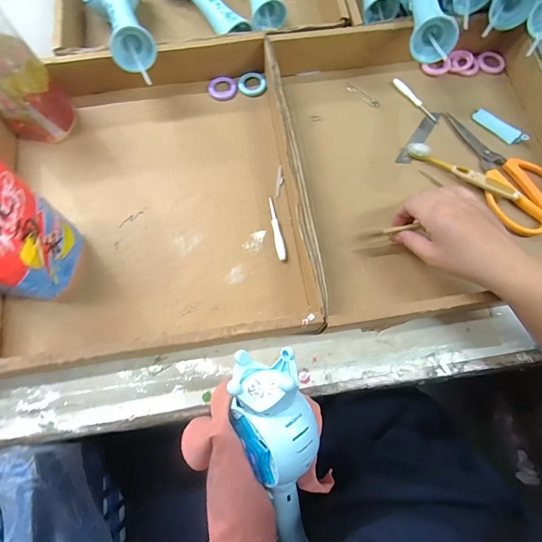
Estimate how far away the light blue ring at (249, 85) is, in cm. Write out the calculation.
Edge pixels: (237, 84), (266, 84)
Real size across the line of sight: about 4.0 cm
Size in the image = 266 - 237 = 29 px
Focal length: about 360 px
Depth = focal length * real size / size in the image = 360 * 4.0 / 29 = 49.7 cm
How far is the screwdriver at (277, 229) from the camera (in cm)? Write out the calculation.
Edge pixels: (269, 197), (284, 262)
Real size across the line of sight: about 7.9 cm
Size in the image = sqrt((284 - 269)^2 + (262 - 197)^2) = 67 px
Depth = focal length * real size / size in the image = 360 * 7.9 / 67 = 42.4 cm
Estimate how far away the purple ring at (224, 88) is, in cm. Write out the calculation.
Edge pixels: (207, 88), (237, 88)
Real size across the line of sight: about 4.1 cm
Size in the image = 237 - 207 = 30 px
Depth = focal length * real size / size in the image = 360 * 4.1 / 30 = 49.2 cm
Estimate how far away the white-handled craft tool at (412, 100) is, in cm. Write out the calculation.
Edge pixels: (393, 79), (436, 122)
Real size across the line of sight: about 8.3 cm
Size in the image = sqrt((436 - 393)^2 + (122 - 79)^2) = 61 px
Depth = focal length * real size / size in the image = 360 * 8.3 / 61 = 49.0 cm
